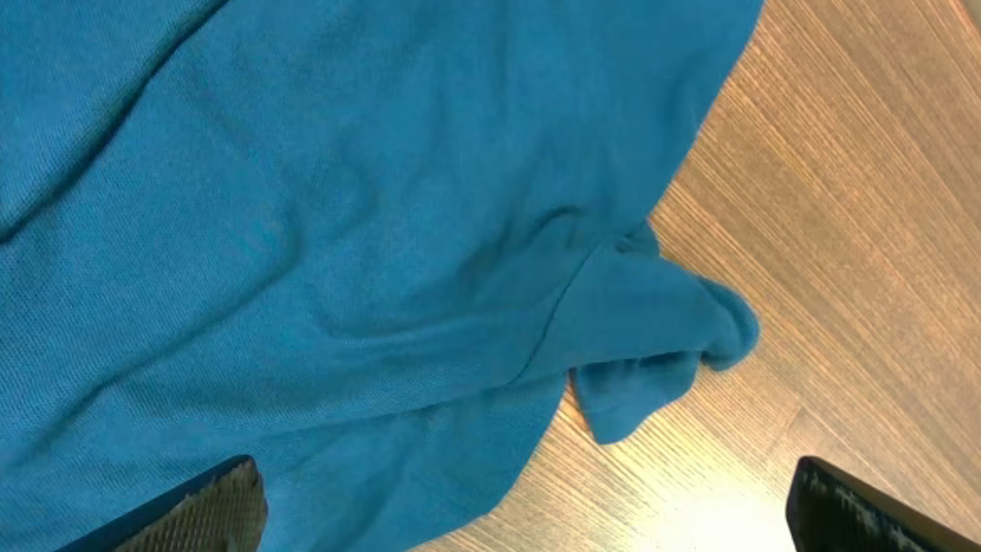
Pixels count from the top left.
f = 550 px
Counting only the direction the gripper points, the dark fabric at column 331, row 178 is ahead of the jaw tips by 135 mm.
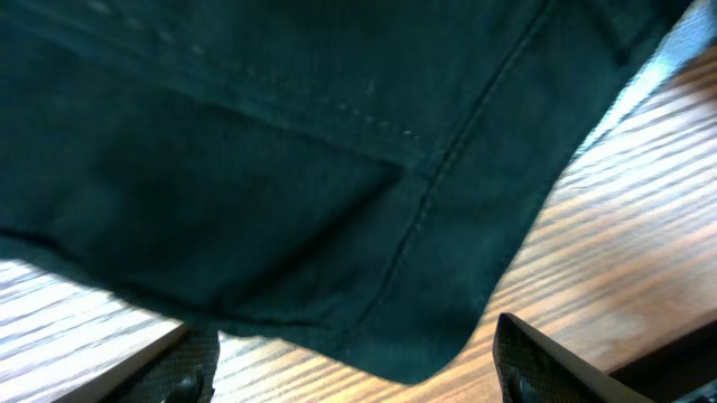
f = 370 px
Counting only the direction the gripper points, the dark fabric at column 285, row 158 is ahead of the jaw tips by 9 mm.
